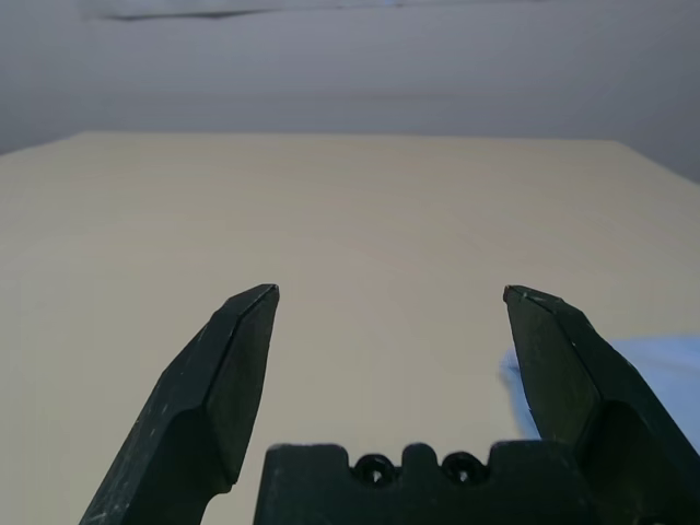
Between the spot at (277, 358) and the spot at (641, 194), the nearer to the camera turns out to be the spot at (277, 358).
The spot at (447, 219) is more remote from the camera than the spot at (610, 356) by 16.1 inches.
Of the spot at (505, 116) and the spot at (434, 418), the one farther from the camera is the spot at (505, 116).
Seen from the camera, the spot at (244, 74) lies at a depth of 34.7 inches.
